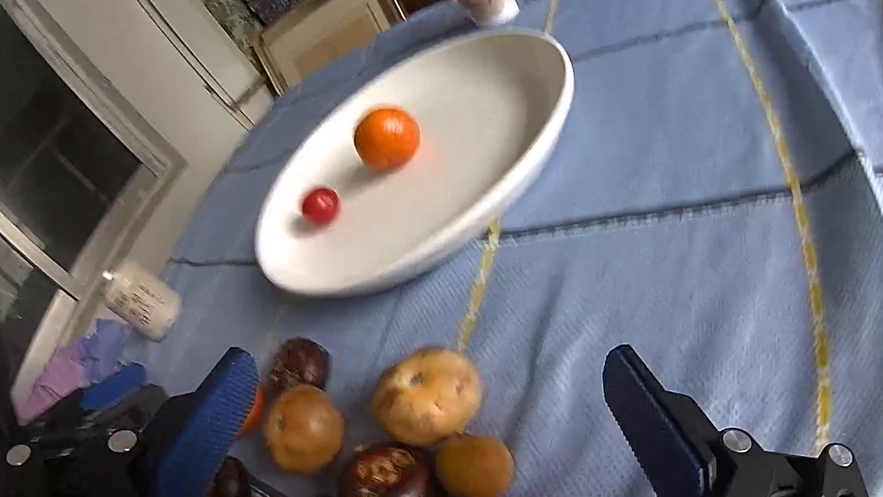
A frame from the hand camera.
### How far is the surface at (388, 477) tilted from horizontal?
Approximately 29°

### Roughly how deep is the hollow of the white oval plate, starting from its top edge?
Approximately 34 mm

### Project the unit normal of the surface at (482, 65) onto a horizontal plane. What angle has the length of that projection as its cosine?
Approximately 56°

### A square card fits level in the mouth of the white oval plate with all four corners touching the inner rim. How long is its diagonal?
Approximately 247 mm

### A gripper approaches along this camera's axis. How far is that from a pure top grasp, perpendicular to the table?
Approximately 50°

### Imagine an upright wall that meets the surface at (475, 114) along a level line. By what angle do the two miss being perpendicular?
Approximately 3°

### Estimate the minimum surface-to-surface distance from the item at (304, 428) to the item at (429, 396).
Approximately 29 mm

